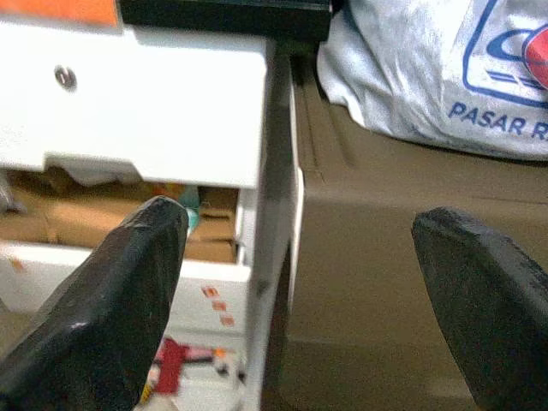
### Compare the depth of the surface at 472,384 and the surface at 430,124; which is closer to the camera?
the surface at 472,384

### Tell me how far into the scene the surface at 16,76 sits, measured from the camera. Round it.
14 inches

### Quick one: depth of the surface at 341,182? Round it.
10 inches

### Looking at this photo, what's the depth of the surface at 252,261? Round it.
22 inches

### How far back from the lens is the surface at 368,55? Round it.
12 inches

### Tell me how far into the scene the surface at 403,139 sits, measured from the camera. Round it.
13 inches

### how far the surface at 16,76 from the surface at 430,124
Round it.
16 inches

